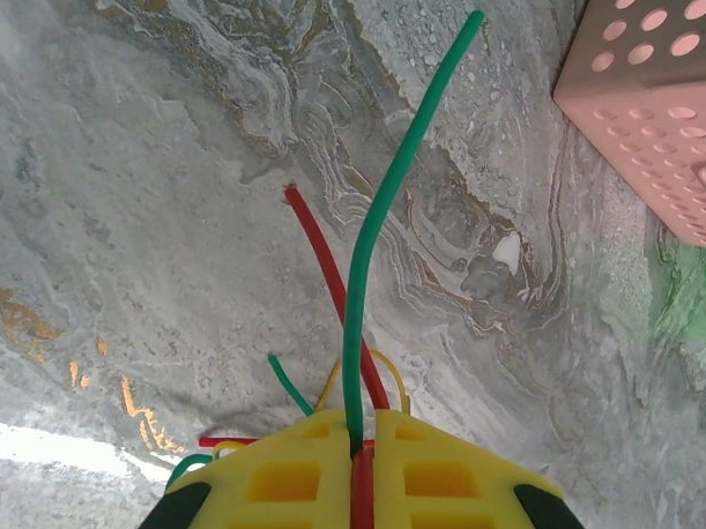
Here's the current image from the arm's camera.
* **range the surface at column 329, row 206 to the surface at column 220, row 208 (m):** 0.038
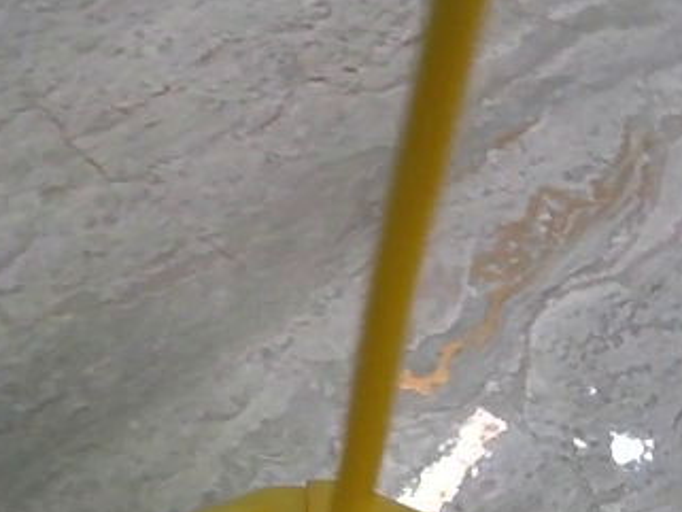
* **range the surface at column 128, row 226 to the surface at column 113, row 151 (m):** 0.014
